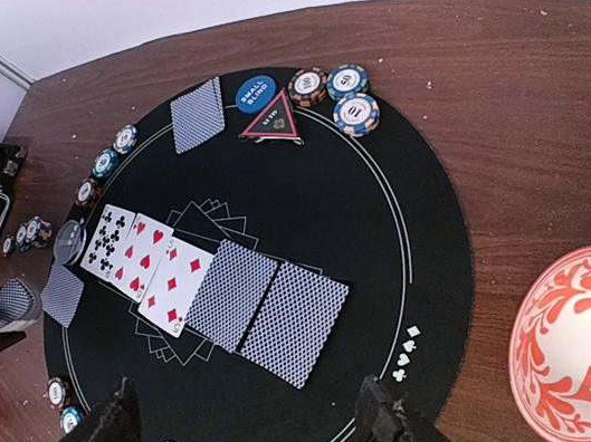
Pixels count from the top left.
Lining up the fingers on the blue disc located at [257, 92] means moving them one centimetre to the right and three centimetres up.
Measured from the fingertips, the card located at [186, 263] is twenty-seven centimetres away.
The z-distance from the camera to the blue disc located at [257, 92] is thirty-nine centimetres.
